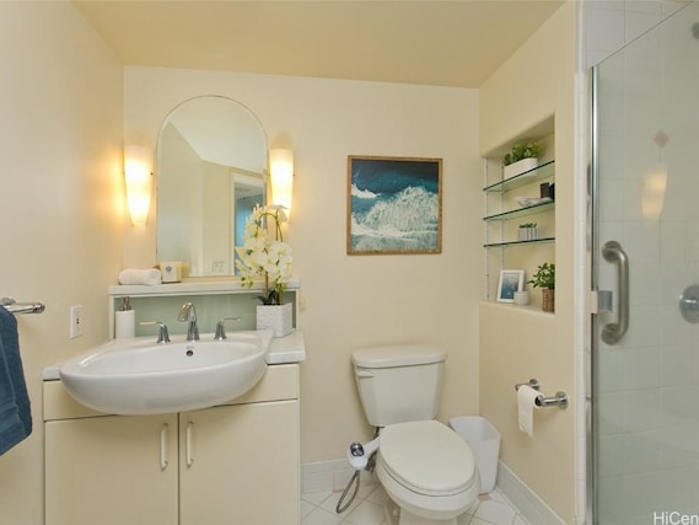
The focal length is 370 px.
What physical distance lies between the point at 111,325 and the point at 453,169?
1826 millimetres

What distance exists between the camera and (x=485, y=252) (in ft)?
6.63

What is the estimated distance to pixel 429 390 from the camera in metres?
1.75

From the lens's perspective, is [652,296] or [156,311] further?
[156,311]

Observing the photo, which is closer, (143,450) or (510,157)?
(143,450)

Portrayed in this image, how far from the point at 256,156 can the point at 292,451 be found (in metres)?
1.34

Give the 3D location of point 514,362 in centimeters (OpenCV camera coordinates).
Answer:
(77, 46, 169)

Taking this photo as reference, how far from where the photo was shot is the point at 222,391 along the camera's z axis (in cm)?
110

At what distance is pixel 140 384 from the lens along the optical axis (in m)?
1.04

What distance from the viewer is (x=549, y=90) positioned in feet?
4.70

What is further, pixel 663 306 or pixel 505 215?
pixel 505 215

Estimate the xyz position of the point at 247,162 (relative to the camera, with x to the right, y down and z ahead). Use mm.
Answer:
(-503, -495, 1842)

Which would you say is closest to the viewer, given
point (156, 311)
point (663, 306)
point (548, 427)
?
point (663, 306)

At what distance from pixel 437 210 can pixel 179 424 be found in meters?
1.52

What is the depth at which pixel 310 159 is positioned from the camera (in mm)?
1882

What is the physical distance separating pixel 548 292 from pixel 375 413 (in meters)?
0.95

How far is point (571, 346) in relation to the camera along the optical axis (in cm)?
132

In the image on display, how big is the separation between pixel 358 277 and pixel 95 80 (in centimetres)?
140

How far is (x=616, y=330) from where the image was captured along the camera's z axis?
4.21ft

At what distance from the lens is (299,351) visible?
135 centimetres

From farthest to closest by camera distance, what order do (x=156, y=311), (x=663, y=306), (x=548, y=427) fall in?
(x=156, y=311)
(x=548, y=427)
(x=663, y=306)

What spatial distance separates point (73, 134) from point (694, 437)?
2.36 meters

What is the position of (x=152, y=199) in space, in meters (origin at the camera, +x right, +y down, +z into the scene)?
(-0.94, -0.30, 1.79)
